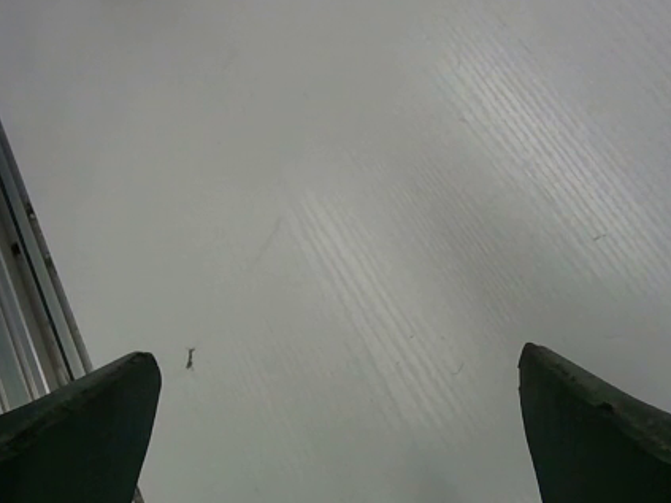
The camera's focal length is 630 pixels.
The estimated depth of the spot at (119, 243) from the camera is 0.406 meters.
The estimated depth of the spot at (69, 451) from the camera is 0.103 meters.
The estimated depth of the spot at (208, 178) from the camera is 0.379 meters.
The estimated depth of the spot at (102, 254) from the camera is 0.413 meters.
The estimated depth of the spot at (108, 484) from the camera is 0.119 meters.
